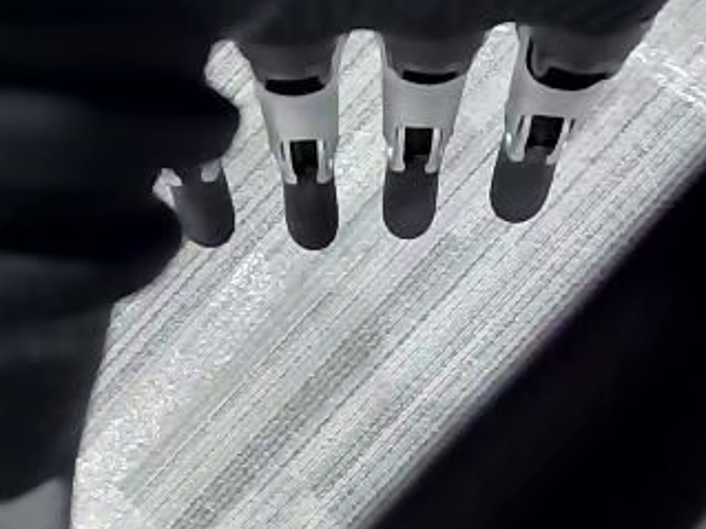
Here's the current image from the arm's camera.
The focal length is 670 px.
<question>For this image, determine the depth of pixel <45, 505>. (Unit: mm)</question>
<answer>Close to 65 mm.</answer>
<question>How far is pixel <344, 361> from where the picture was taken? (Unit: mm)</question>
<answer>Approximately 609 mm.</answer>
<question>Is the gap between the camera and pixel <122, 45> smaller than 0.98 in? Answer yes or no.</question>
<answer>no</answer>
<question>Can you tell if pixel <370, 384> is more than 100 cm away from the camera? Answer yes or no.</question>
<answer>no</answer>
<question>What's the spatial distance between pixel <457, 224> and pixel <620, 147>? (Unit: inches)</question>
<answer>Just about 6.2 in.</answer>
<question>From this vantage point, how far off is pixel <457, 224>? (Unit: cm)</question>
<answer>Approximately 63.5 cm.</answer>
